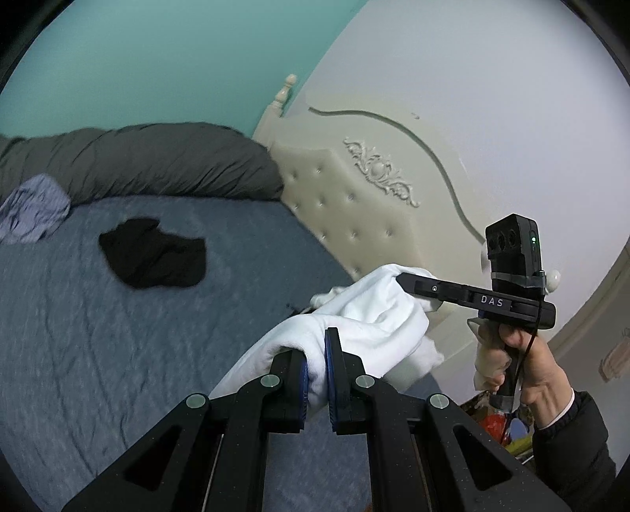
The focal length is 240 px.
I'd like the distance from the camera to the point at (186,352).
Depth: 17.9 in.
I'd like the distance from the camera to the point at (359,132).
Depth: 31.9 in.
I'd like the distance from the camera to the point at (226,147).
Depth: 33.0 in.
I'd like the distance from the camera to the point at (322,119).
Depth: 35.4 in.
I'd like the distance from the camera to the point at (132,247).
Depth: 19.2 in.
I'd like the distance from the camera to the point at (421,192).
Depth: 28.2 in.
